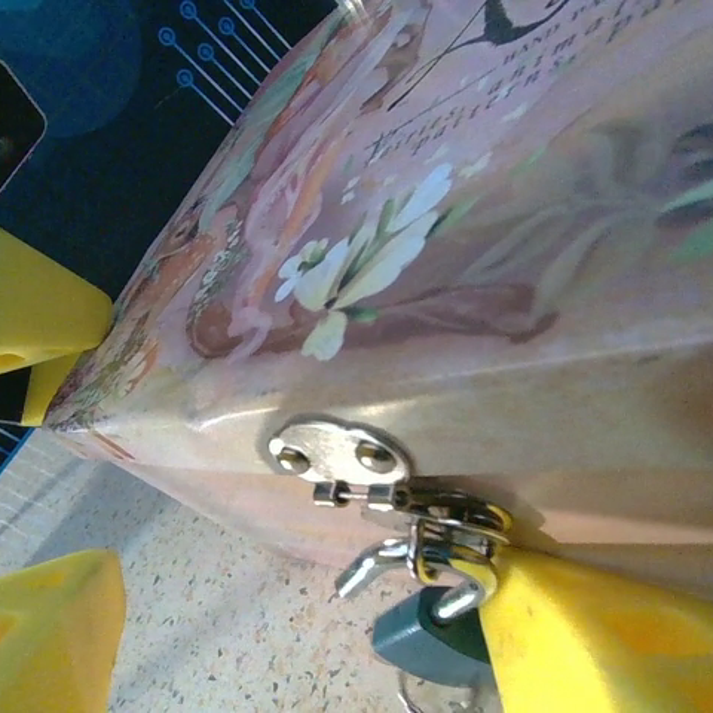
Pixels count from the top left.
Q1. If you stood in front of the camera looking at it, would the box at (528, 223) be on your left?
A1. Yes

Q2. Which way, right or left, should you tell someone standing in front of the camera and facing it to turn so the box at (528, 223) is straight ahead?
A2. Left

